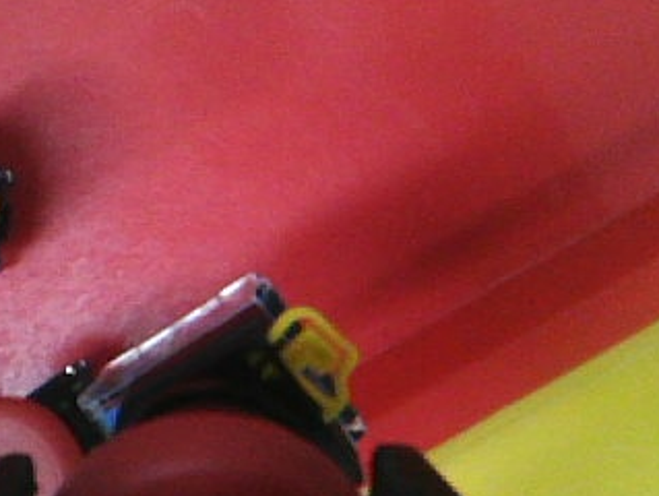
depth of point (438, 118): 0.298 meters
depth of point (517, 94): 0.300 meters
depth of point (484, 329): 0.280 meters
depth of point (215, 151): 0.293 meters
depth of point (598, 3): 0.302 meters
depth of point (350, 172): 0.296 meters
